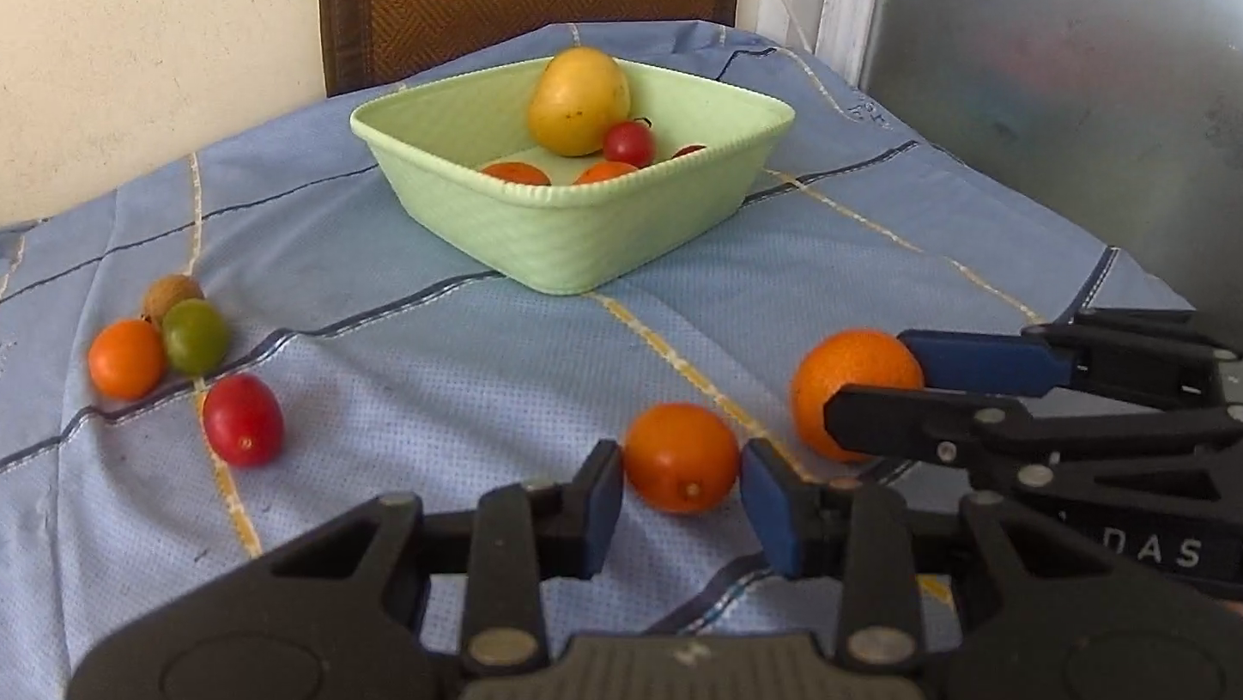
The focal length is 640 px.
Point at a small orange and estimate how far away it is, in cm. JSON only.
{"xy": [677, 450], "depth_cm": 14.4}
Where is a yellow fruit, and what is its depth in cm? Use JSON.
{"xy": [582, 97], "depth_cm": 31.7}
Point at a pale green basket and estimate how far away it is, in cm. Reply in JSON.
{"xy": [568, 237], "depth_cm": 21.9}
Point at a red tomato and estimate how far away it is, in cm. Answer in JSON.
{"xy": [244, 423], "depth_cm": 14.7}
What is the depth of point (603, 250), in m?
0.234
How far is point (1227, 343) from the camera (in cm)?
13.9
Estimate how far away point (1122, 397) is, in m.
0.156
